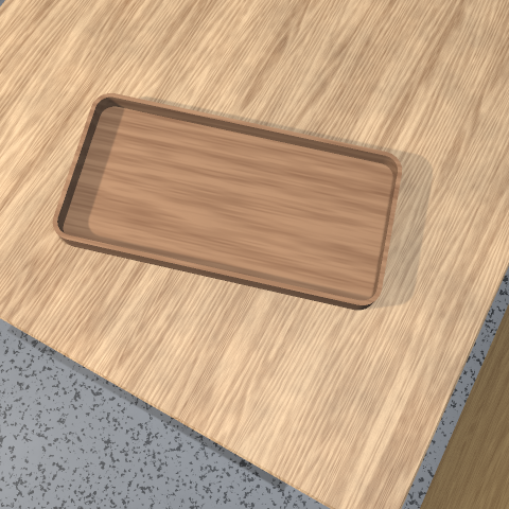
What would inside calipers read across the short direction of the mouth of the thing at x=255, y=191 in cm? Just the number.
12.6
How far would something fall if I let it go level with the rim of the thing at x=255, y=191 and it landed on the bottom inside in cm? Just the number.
1.6
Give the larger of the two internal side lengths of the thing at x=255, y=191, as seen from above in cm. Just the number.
25.9
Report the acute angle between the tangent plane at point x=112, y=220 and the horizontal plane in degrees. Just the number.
0
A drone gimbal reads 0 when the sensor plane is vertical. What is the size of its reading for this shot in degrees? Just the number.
74
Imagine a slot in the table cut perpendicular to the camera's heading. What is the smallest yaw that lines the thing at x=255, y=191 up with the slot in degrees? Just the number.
13
